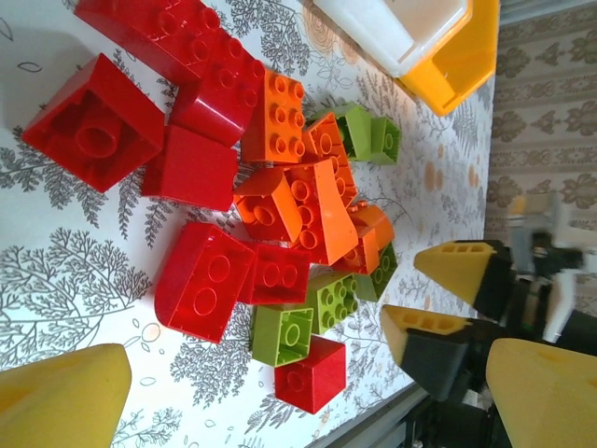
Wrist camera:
In a 1x2 grid whose cells are indexed by increasing x, which cell contains the red lego at (x=100, y=128), column 0 or column 1?
(A) column 1 (B) column 0
B
The red lego at (x=100, y=128) should sit in the middle of the final image. Adding canvas is not allowed, only trimming: which side, left or right?
(A) right (B) left
A
If two balls were rolled at equal speed straight from the camera, one to the red lego at (x=100, y=128) and one to the orange lego at (x=270, y=139), which object would be hit later, the orange lego at (x=270, y=139) or the red lego at (x=100, y=128)?
(A) the red lego (B) the orange lego
B
